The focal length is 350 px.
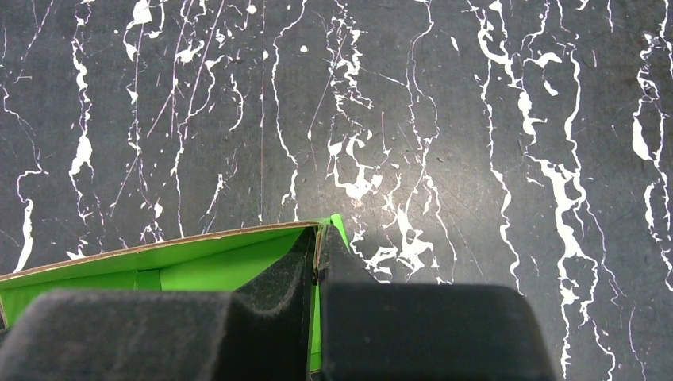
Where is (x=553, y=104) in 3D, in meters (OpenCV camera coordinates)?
(0.142, -0.059, 0.223)

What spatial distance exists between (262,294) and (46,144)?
9.92 inches

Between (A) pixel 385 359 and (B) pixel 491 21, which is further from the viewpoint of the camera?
(B) pixel 491 21

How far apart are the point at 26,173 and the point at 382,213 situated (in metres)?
0.24

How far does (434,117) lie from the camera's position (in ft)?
0.74

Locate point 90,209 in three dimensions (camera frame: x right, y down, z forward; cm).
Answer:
(-16.6, 1.1, 23.0)

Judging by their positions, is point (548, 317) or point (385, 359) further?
point (548, 317)

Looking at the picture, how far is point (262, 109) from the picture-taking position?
23.2 cm

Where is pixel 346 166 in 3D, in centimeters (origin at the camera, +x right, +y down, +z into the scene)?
(0.6, -1.8, 22.5)

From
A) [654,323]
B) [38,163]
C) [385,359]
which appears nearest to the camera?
[385,359]

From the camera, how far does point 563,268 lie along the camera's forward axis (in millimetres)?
211

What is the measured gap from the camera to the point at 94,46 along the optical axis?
0.799 ft

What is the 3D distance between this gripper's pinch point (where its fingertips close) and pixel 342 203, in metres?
0.07

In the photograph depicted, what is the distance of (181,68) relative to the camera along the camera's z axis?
0.782ft

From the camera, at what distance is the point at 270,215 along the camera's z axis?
0.733 ft

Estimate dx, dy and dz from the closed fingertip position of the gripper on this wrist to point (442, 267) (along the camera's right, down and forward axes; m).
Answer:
(0.074, 0.028, 0.065)

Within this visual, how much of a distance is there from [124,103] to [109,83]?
0.02 meters

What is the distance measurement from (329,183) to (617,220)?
0.18 m

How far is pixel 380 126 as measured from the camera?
0.745 ft

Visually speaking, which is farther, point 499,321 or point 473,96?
point 473,96

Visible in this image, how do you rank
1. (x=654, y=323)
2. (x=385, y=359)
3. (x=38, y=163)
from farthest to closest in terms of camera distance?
1. (x=38, y=163)
2. (x=654, y=323)
3. (x=385, y=359)

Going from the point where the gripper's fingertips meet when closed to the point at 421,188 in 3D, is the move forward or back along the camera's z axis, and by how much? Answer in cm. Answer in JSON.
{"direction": "forward", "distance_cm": 7.2}

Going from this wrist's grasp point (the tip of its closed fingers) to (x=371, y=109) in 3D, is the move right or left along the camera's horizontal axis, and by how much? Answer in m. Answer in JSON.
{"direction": "right", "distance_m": 0.031}

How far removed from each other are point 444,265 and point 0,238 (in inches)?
11.64

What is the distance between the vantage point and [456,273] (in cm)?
21.4

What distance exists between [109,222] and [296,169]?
0.13 m

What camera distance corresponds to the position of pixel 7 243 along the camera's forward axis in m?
0.23
